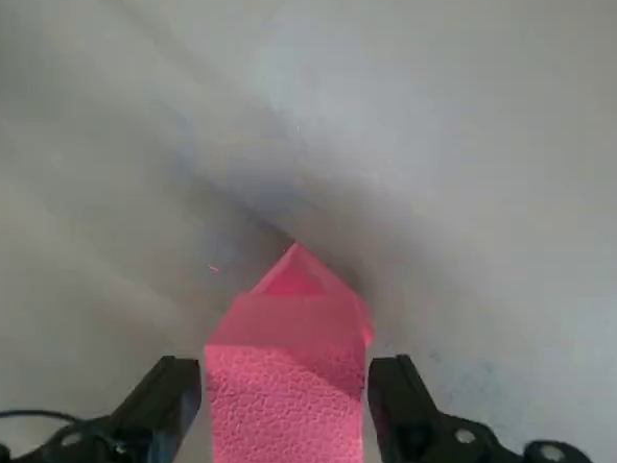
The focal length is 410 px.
depth from camera for pixel (x=483, y=366)
A: 0.277 m
B: 0.131 m
C: 0.583 m
Answer: A
Check: pixel (x=118, y=136) nearer than 0.1 m to camera?
A: No
B: Yes
Answer: A
distance camera pixel (x=203, y=220)
A: 0.265 m
B: 0.517 m
Answer: A
